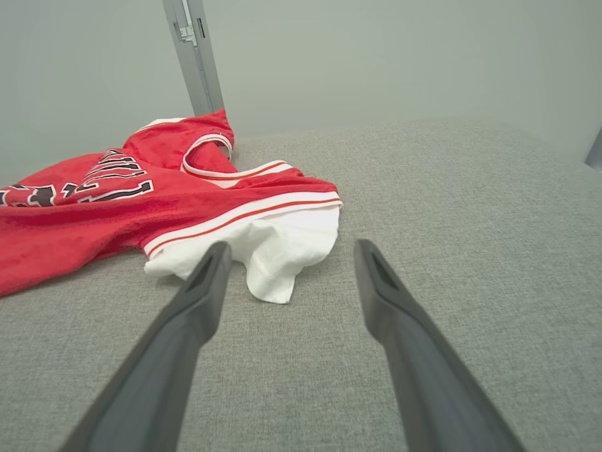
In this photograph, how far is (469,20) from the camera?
637 mm

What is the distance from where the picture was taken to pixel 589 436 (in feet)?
0.48

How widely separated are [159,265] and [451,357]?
7.22 inches

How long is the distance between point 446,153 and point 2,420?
1.403ft

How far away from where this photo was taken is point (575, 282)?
0.684ft

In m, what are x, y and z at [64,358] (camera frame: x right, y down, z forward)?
(-0.146, 0.082, 0.177)

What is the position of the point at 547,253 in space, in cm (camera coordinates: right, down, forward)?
(17.6, 2.0, 22.8)

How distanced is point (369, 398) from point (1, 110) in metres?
0.97

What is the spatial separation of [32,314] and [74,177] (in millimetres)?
153

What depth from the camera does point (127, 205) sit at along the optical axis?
0.24 m

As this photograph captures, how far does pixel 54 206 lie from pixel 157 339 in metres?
0.25

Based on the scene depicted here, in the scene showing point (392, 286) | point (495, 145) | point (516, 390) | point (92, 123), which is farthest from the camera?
point (92, 123)

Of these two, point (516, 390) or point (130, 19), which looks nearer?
point (516, 390)

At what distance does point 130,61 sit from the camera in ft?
2.06

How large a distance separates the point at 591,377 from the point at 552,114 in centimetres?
83.0

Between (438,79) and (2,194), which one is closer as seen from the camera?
(2,194)

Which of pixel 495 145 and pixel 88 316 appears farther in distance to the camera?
pixel 495 145

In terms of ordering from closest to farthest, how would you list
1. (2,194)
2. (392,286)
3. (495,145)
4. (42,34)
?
(392,286) < (2,194) < (495,145) < (42,34)

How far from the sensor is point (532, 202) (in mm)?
275

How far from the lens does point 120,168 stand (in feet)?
0.93

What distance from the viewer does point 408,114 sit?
749 mm

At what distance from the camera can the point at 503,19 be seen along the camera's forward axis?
2.096ft

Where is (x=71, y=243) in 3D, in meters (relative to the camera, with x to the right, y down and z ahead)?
(-0.173, 0.014, 0.218)
